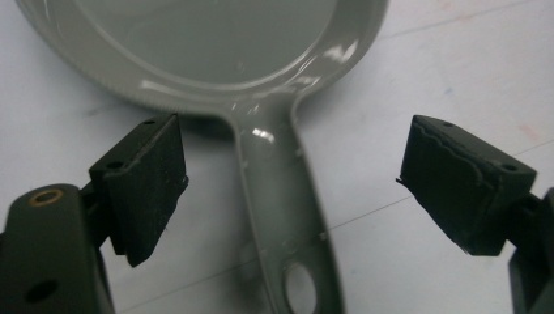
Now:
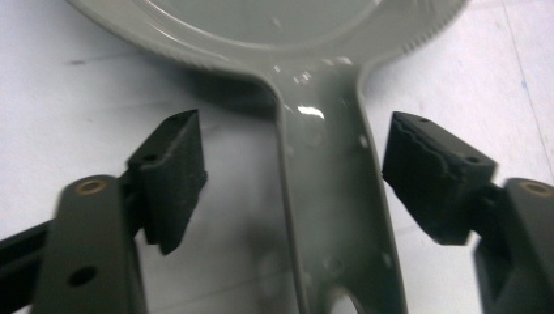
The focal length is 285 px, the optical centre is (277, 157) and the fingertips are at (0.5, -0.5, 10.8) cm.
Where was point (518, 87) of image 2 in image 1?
[443, 93]
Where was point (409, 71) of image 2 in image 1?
[350, 90]
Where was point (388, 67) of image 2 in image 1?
[332, 90]
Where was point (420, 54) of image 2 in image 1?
[357, 76]
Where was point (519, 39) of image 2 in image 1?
[440, 55]
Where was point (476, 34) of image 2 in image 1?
[402, 55]
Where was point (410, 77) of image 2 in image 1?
[352, 95]
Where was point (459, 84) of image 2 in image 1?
[393, 96]
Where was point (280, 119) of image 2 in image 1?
[236, 143]
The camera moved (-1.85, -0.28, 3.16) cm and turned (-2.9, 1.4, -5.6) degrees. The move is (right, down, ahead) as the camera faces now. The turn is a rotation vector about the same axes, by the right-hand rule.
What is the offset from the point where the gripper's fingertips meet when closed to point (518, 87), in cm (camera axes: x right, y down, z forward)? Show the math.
Same point in image 1: (443, 93)
Lens distortion: small
Without the rotation = (443, 93) rotated by (2.9, -1.4, 5.6) degrees = (442, 95)
Shift in x = 442 - 518 = -76 px
Pixels from centre = 442 - 277 = 165 px
Depth = (focal length * move right - pixels from centre * move ahead) / shift = (285 * (-1.85) - 165 * 3.16) / (-76) = (-527.25 - 521.4) / (-76) = -1048.65 / (-76) = 13.8 cm
Right of the camera = (x - centre x) * depth / focal length = (518 - 277) * 13.8 / 285 = 11.7 cm
Down from the camera = (y - centre y) * depth / focal length = (87 - 157) * 13.8 / 285 = -3.4 cm
From the fingertips = (right, down, depth) - fingertips = (11.7, -3.4, 13.8) - (0.5, -0.5, 10.8) = (11.2, -2.9, 3.0) cm
Between the fingers? no
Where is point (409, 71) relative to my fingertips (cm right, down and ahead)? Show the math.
Same point in image 1: (350, 90)
Lens distortion: small
Without the rotation = (350, 90) rotated by (2.9, -1.4, 5.6) degrees = (350, 82)
Shift in x = 350 - 409 = -59 px
Pixels from centre = 350 - 277 = 73 px
Depth = (focal length * move right - pixels from centre * move ahead) / shift = (285 * (-1.85) - 73 * 3.16) / (-59) = (-527.25 - 230.68) / (-59) = -757.93 / (-59) = 12.8 cm
Right of the camera = (x - centre x) * depth / focal length = (409 - 277) * 12.8 / 285 = 5.9 cm
Down from the camera = (y - centre y) * depth / focal length = (71 - 157) * 12.8 / 285 = -3.9 cm
From the fingertips = (right, down, depth) - fingertips = (5.9, -3.9, 12.8) - (0.5, -0.5, 10.8) = (5.4, -3.4, 2.0) cm
Between the fingers? no
